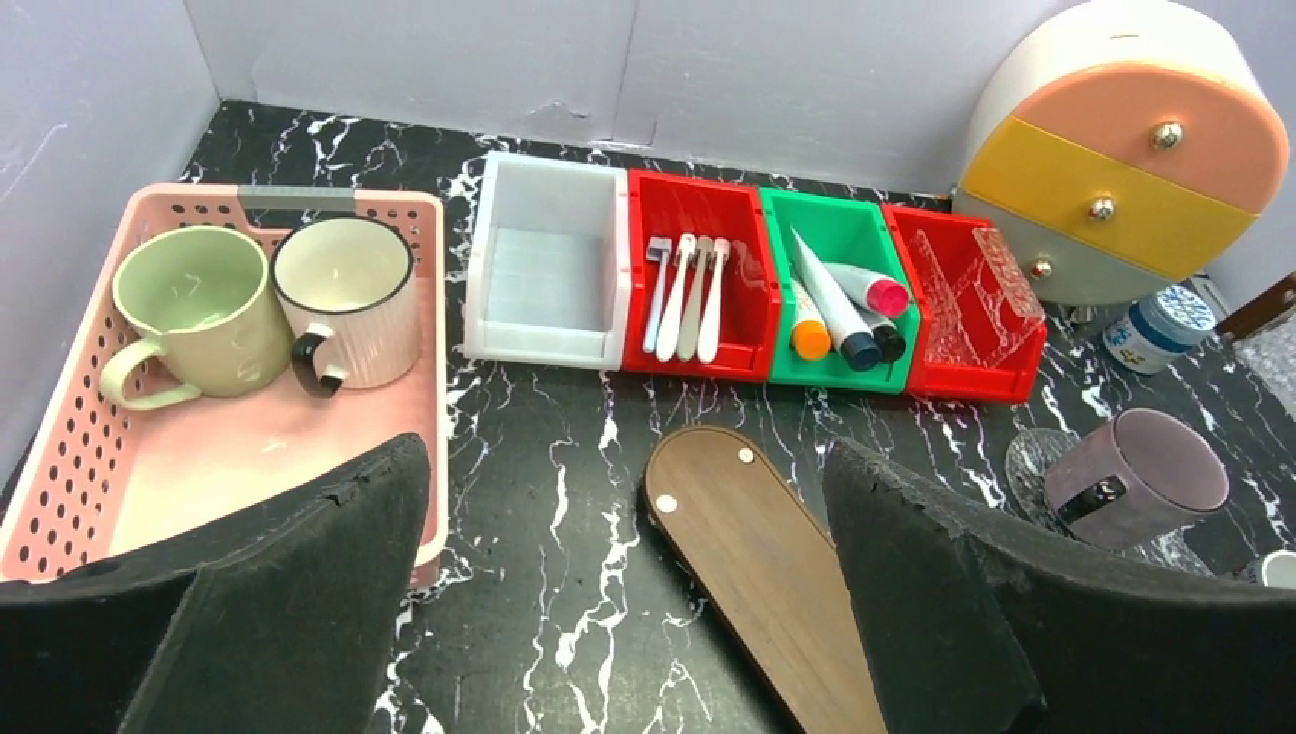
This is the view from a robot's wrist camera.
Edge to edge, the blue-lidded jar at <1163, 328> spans 6 centimetres.
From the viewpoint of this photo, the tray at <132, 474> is 42 centimetres away.
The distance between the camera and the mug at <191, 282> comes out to 44 centimetres.
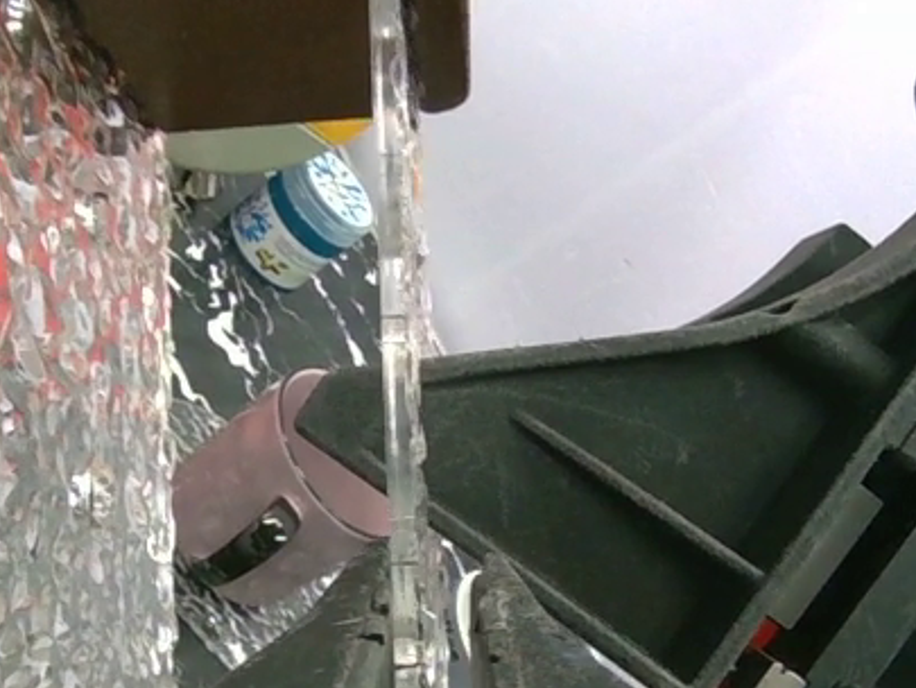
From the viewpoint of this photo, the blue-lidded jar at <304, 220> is 60 centimetres away.
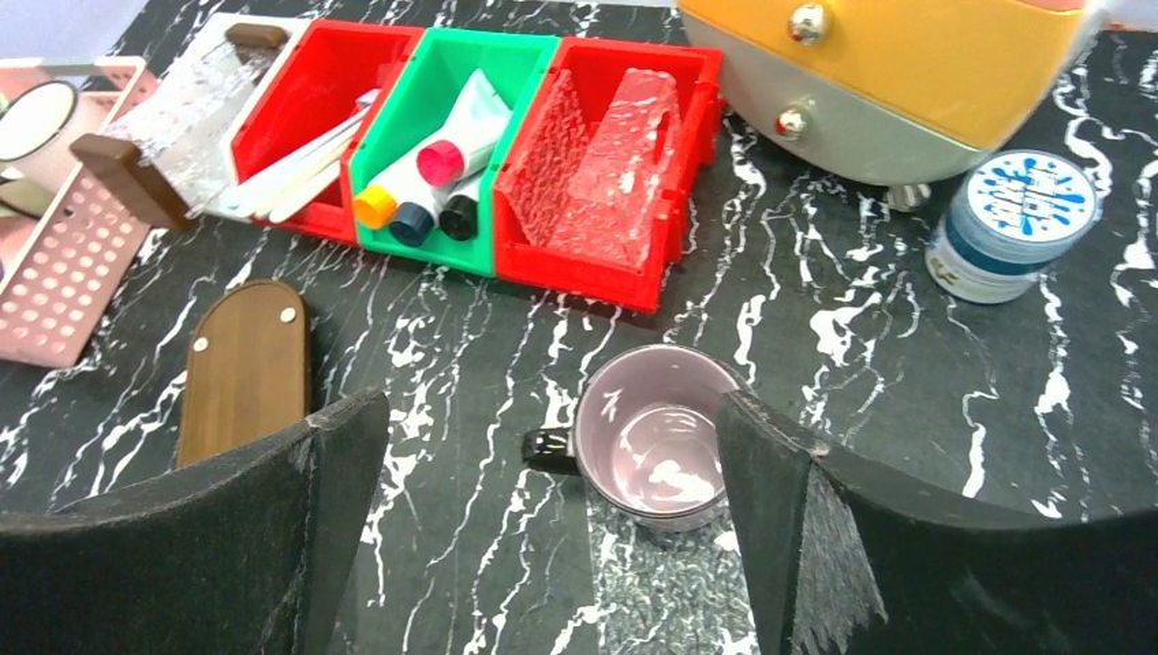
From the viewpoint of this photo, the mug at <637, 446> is 38 centimetres away.
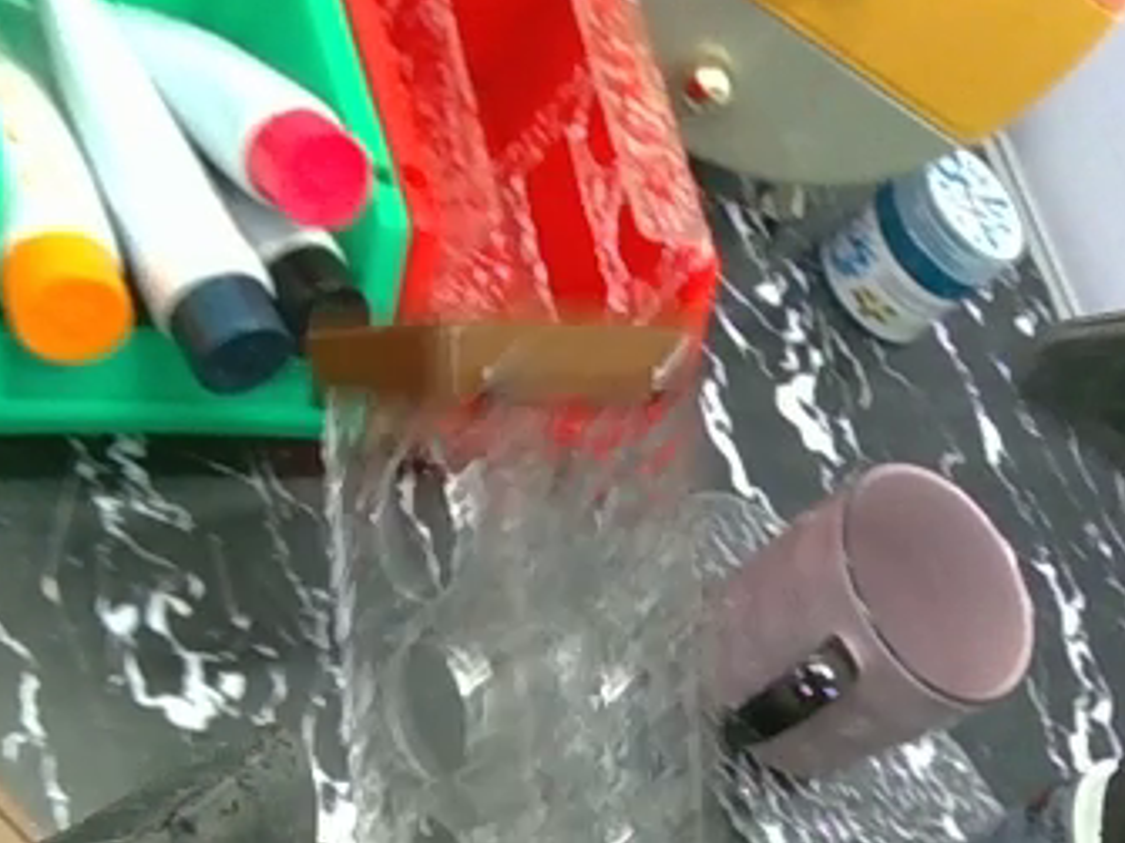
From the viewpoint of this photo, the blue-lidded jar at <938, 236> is 63 centimetres away.
